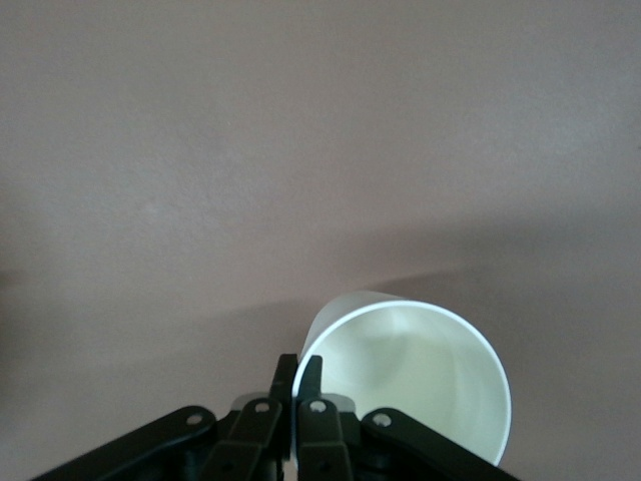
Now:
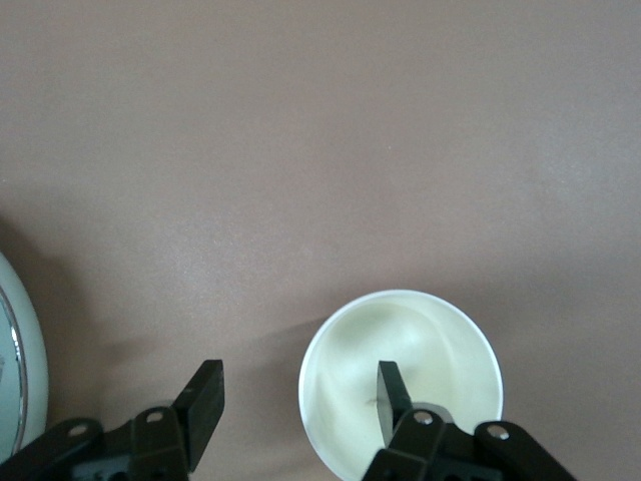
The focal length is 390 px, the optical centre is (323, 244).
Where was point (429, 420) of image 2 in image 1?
on the gripper
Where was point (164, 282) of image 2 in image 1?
[27, 225]
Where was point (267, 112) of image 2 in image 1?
[120, 78]
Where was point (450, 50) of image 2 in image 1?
[293, 30]
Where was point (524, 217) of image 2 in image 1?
[339, 195]
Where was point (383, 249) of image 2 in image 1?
[214, 212]
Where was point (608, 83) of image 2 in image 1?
[434, 76]
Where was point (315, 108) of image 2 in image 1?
[164, 78]
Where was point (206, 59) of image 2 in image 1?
[63, 18]
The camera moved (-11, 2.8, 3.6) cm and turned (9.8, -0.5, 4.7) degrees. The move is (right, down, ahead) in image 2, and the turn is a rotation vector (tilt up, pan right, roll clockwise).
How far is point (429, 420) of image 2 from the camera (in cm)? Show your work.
Same point in image 1: it moves with the camera, so can't triangulate
Estimated depth ≈ 11.1 cm
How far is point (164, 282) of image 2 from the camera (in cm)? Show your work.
Same point in image 1: (27, 225)
Lens distortion: small
Without the rotation = (27, 225) rotated by (-9.8, 0.5, -4.7) degrees = (31, 316)
Parallax in x = 31 - 164 = -133 px
Pixels from centre = 31 - 323 = -292 px
Depth = (focal length * move right - pixels from centre * move ahead) / parallax = (390 * (-11) - (-292) * 3.6) / (-133) = (-4290 - (-1051.2)) / (-133) = -3238.8 / (-133) = 24.4 cm
